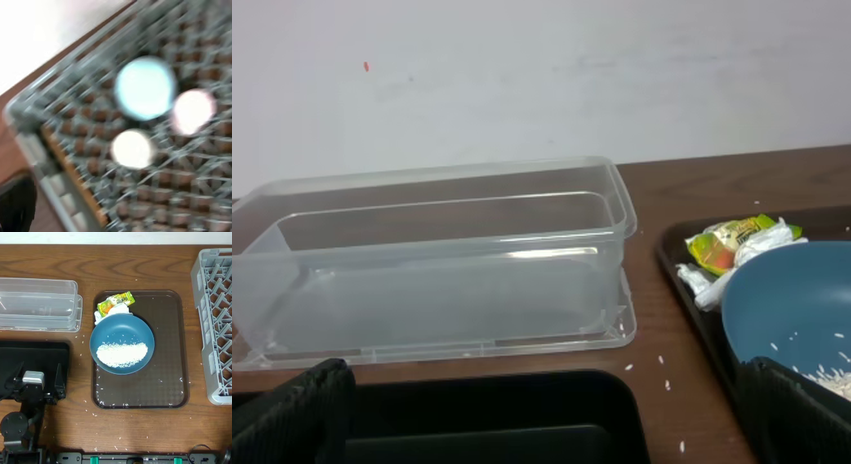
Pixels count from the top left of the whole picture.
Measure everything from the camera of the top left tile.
[request] Should the TCP slide left or right to align with the rack seen at (202,168)? Reply in plain English.
[reply] Confirmed: right.
[request] fingertips to the rack seen at (202,168), forward component along the tool axis only? Round it. Reply in plain English.
[reply] 26 cm from the fingertips.
